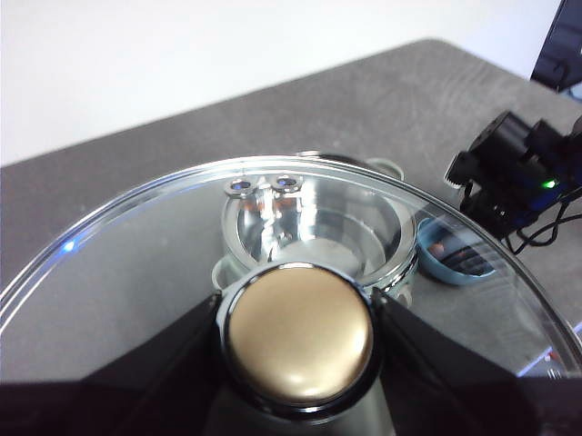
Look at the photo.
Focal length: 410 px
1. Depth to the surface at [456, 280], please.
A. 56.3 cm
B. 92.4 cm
A.
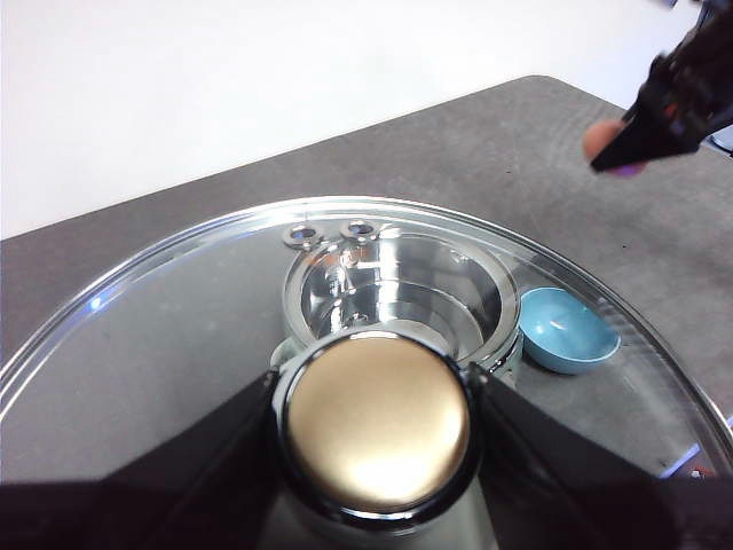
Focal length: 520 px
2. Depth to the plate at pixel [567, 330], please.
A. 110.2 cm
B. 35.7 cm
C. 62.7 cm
C.
